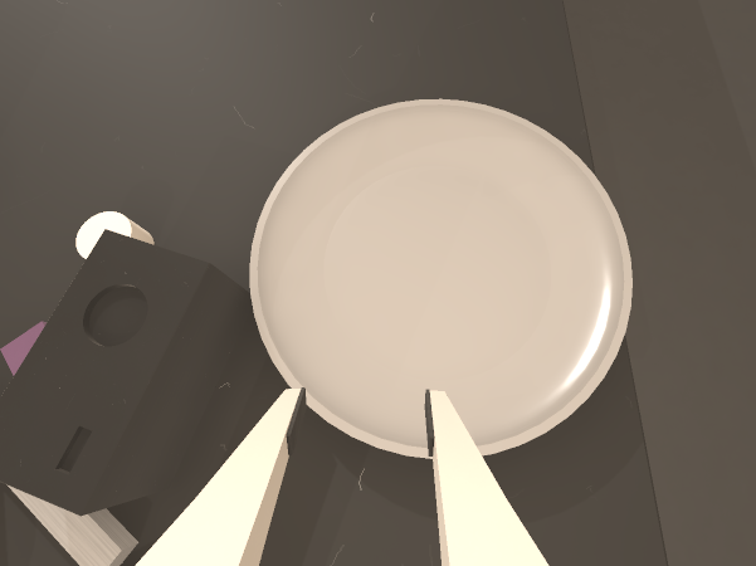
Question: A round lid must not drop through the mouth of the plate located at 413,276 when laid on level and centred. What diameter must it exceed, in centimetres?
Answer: 22.0 cm

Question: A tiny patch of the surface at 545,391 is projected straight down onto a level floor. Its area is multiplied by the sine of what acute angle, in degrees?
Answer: 64 deg

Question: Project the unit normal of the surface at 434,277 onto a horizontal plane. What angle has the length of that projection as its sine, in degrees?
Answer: 0 deg

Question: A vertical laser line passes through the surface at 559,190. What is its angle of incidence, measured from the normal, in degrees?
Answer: 23 deg

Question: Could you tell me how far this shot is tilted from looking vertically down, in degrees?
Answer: 18 deg

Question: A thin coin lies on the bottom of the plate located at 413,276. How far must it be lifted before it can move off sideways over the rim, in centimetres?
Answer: 2.1 cm

